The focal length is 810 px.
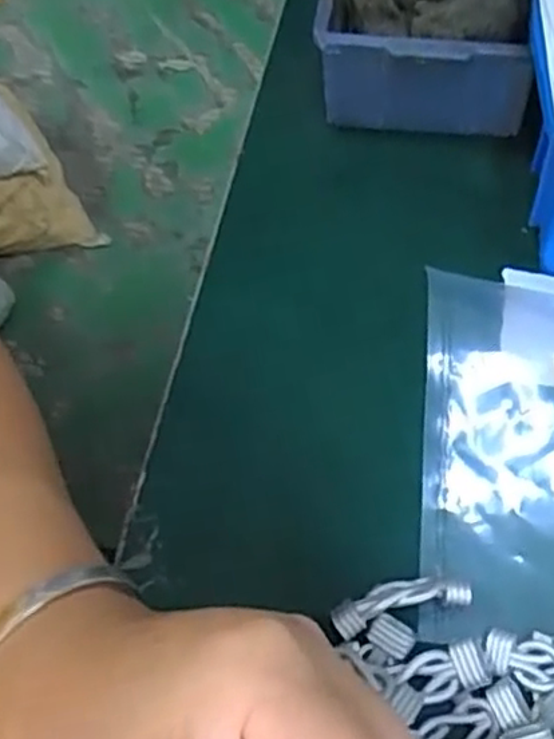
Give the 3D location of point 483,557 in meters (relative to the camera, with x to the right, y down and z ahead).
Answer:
(0.072, 0.065, 0.270)

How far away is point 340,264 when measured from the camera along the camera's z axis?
0.343 metres

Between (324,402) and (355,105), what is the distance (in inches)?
5.43

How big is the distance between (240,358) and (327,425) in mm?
46

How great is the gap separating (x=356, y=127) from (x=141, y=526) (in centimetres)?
20.4

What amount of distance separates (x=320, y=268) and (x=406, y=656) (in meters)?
0.163

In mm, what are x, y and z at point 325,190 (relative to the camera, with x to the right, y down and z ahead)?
(24, -81, 363)

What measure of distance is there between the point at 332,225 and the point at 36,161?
1.057 meters

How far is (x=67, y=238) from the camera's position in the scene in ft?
4.557

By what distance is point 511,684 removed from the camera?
24.4 centimetres

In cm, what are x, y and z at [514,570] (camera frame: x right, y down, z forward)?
(8.2, 6.9, 26.8)

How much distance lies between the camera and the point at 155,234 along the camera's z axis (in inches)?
54.11

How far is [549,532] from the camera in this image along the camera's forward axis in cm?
27.4

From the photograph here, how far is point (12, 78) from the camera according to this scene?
5.549 ft

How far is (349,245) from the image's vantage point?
0.345 metres

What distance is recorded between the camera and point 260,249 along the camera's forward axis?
0.351 m

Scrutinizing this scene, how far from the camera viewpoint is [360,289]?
33.5 centimetres
